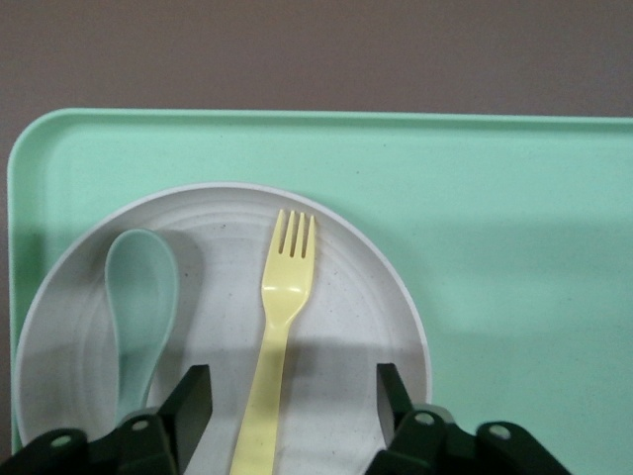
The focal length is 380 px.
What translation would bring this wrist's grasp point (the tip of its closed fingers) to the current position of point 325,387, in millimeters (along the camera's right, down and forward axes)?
(15, 21, 44)

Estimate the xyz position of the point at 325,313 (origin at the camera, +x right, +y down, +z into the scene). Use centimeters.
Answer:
(0.4, 4.0, 20.7)

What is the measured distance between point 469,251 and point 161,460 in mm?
175

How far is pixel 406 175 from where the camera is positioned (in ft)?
0.68

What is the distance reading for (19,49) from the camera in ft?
0.67

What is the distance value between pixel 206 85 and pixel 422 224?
0.456 ft

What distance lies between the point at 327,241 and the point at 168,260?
81mm

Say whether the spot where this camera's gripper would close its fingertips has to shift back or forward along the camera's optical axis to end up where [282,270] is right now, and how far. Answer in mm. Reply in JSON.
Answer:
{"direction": "forward", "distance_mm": 30}

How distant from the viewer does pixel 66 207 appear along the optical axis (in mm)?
206

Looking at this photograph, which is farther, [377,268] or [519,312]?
[519,312]

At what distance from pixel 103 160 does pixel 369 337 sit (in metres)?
0.17

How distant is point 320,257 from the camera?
8.04 inches

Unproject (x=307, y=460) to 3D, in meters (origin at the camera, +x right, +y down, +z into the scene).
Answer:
(-0.007, 0.122, 0.210)

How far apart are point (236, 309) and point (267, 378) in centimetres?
4.0

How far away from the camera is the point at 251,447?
0.19 meters

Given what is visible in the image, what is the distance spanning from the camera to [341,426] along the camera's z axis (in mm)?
210

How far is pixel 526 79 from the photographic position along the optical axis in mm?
208

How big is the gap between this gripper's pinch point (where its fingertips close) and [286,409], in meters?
0.06

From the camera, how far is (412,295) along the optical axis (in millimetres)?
210

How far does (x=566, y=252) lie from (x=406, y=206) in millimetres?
93

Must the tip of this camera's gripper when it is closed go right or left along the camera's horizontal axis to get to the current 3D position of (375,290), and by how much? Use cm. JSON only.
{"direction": "right", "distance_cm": 4.0}

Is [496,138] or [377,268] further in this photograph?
[496,138]

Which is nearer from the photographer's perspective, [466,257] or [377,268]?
[377,268]

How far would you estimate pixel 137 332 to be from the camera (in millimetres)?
194

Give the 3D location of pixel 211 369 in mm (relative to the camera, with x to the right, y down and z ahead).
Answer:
(-58, 71, 207)
